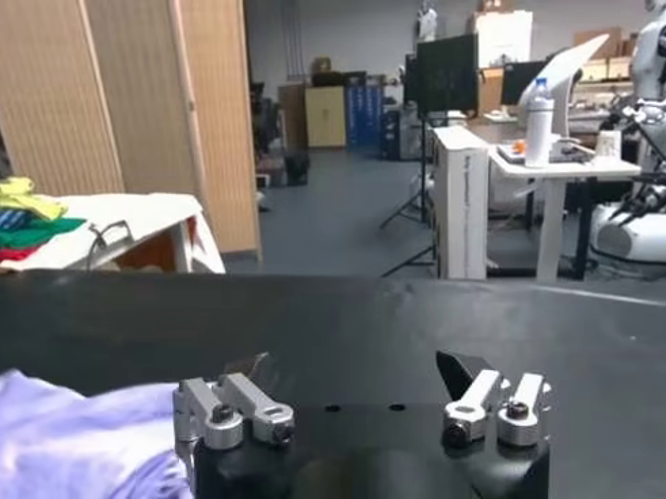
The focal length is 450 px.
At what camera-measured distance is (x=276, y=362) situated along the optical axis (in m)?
0.481

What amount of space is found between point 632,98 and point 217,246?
8.439 feet

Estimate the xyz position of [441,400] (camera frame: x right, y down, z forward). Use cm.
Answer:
(9.9, 13.8, 40.4)

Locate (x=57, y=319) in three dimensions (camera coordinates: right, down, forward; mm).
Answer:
(-382, 97, 612)

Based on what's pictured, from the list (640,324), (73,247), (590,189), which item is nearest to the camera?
(640,324)

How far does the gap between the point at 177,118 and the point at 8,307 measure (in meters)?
1.746

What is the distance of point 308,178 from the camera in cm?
554.4

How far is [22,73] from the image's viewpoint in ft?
6.970

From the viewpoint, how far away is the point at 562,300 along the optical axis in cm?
55.8

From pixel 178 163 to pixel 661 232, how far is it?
8.515 ft

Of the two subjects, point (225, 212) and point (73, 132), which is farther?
point (225, 212)

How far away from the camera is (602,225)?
2.521m

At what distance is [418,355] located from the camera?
0.472 m

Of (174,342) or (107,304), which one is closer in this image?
(174,342)

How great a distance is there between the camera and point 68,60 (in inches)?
85.91

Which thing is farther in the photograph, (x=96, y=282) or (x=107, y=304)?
(x=96, y=282)

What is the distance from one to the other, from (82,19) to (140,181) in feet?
2.627

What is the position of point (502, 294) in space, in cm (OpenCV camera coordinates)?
(22.3, 6.0, 58.5)

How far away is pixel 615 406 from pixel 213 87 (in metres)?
2.520

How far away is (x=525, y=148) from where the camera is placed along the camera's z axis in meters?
1.406

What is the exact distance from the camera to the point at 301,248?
10.463 ft

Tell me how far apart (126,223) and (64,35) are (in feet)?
5.458

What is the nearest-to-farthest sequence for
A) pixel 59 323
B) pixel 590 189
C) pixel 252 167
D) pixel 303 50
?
1. pixel 59 323
2. pixel 590 189
3. pixel 252 167
4. pixel 303 50
